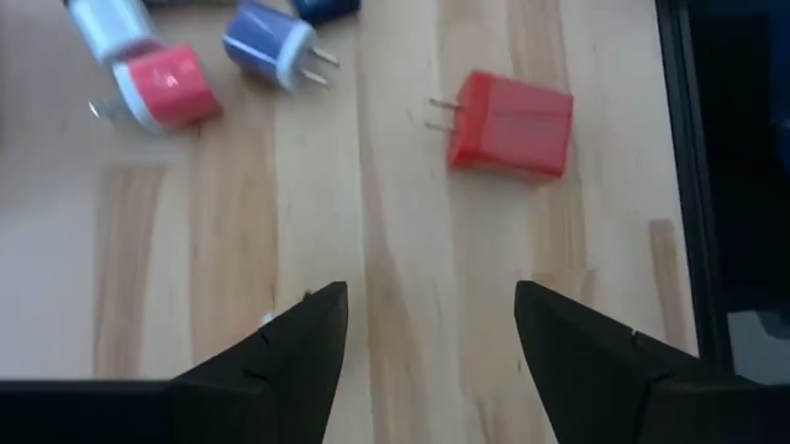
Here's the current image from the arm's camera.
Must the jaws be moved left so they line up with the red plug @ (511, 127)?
No.
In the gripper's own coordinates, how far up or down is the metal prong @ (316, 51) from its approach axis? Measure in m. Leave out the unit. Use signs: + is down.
-0.070
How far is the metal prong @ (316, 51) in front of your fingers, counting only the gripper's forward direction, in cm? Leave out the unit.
13.0
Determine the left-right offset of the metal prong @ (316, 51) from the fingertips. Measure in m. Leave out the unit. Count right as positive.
-0.053
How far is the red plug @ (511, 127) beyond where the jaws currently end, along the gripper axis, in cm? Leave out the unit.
10.3
